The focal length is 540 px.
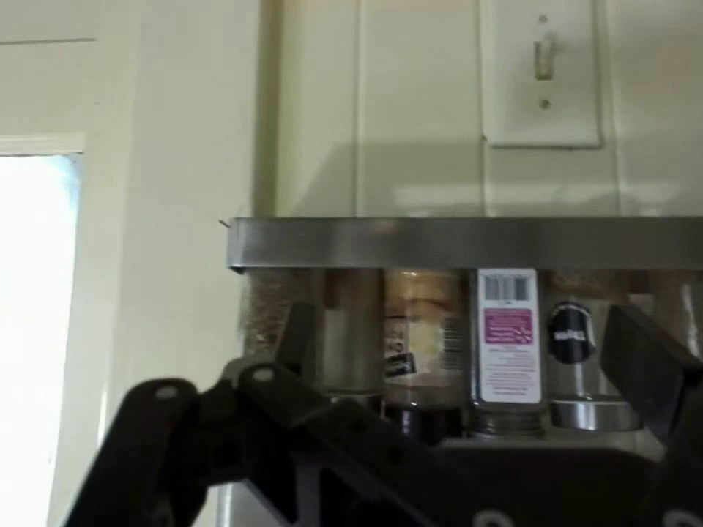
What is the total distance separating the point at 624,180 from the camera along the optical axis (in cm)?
33.7

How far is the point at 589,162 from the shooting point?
13.40 inches

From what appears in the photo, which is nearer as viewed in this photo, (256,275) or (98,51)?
(256,275)

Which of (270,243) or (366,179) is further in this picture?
(366,179)

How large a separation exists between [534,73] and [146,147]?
0.26m

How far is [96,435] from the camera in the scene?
1.474 ft

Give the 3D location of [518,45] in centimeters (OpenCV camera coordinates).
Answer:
(11.0, -14.5, 35.6)

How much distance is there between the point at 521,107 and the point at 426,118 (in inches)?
2.39

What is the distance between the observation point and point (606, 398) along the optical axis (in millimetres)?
272

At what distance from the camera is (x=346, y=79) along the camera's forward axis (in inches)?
14.40

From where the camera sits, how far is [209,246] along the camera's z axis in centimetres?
34.0

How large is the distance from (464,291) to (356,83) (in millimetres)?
165

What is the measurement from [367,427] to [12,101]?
1.917ft

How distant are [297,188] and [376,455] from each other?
284 mm

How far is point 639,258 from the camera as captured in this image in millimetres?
247

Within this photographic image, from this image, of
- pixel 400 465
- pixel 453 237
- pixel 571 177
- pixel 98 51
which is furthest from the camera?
pixel 98 51

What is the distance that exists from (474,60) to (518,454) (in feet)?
1.05

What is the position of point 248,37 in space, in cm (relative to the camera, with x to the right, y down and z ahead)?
(-7.0, -15.4, 36.7)

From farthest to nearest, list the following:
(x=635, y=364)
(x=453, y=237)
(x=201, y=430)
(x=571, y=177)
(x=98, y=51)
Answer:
(x=98, y=51) > (x=571, y=177) > (x=453, y=237) > (x=635, y=364) > (x=201, y=430)

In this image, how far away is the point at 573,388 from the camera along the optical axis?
27.5 centimetres

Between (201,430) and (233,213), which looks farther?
(233,213)

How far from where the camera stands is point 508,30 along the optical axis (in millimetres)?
359

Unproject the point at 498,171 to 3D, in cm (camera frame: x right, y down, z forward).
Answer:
(9.5, -5.9, 34.5)
